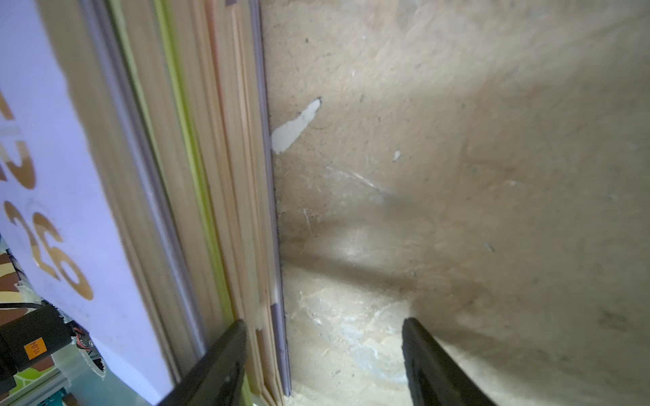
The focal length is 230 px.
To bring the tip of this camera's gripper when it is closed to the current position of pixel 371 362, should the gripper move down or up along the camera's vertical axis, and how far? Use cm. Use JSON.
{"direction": "down", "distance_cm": 2.7}

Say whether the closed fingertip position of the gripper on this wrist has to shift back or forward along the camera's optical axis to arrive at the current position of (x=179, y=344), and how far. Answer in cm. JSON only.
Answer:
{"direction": "back", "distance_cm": 1.7}

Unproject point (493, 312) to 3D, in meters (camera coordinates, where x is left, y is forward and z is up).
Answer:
(-0.064, 0.086, -0.039)

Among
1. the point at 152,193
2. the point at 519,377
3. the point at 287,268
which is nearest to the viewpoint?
the point at 152,193

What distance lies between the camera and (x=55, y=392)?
1.776 ft

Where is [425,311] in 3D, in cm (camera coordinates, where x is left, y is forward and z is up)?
(-4.4, 9.8, -4.4)

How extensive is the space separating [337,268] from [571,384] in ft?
0.30

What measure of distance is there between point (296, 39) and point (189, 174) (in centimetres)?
6.5

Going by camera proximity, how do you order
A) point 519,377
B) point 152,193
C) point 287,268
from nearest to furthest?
1. point 152,193
2. point 519,377
3. point 287,268

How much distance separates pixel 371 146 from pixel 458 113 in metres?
0.03

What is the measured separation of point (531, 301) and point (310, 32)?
0.12 meters

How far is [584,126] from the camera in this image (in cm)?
6.3

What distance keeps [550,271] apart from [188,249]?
4.70 inches

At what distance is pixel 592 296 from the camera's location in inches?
2.82

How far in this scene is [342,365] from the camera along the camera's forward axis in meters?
0.13

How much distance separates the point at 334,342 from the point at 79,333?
1.388 ft

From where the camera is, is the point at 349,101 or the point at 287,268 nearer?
the point at 349,101

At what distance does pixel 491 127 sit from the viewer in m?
0.07

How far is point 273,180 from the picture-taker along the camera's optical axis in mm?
116

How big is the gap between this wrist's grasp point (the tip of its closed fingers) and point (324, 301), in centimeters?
2.7

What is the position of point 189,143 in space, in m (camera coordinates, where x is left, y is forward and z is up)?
(0.042, 0.071, 0.017)

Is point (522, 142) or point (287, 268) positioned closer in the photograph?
point (522, 142)

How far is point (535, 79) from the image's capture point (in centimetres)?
6.5

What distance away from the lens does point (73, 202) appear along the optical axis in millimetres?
64

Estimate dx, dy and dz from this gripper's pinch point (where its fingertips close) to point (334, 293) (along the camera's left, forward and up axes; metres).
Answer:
(-0.005, 0.023, 0.007)

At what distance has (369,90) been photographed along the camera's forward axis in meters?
0.09

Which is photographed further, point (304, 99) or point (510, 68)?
point (304, 99)
